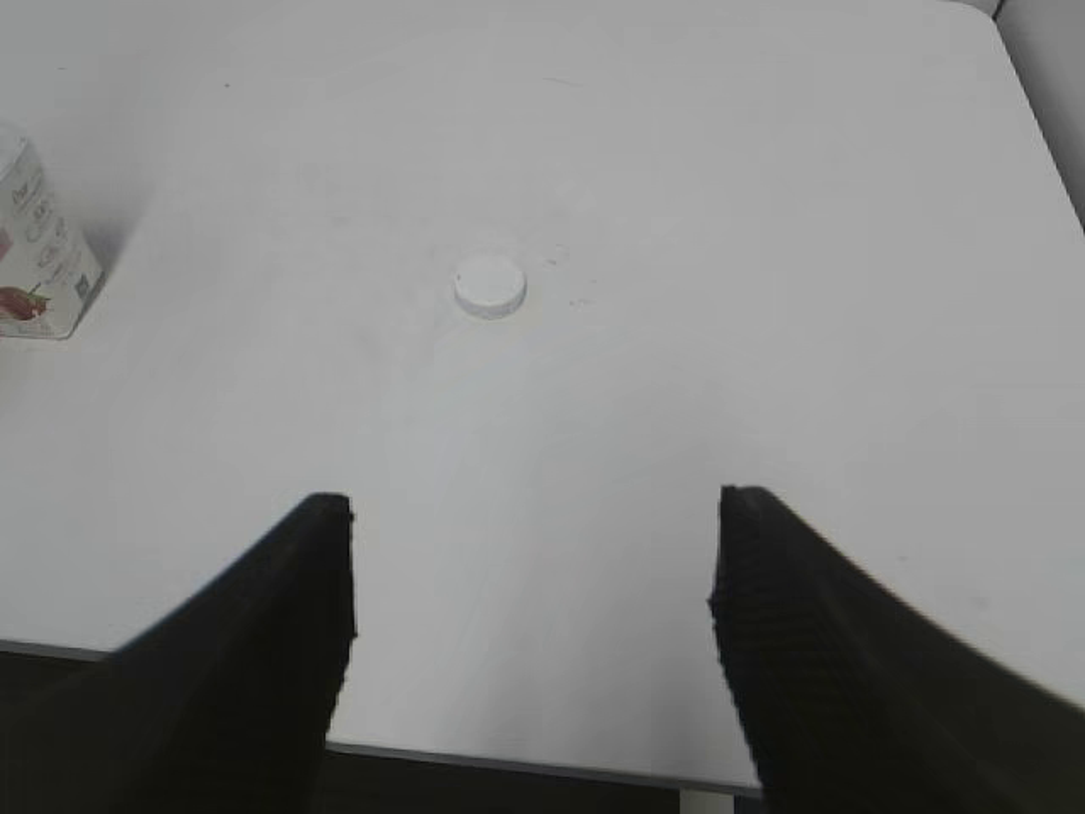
Question: Which is the far one, the bottle or the cap?
Answer: the cap

Question: In the real world, how wide is the cap, in centimeters? A rough figure will do.
Answer: 4 cm

Question: How far apart are the bottle at column 38, row 243 and the cap at column 489, row 285 in real space, point to point, in centimeters? A rough figure will do.
Answer: 22 cm

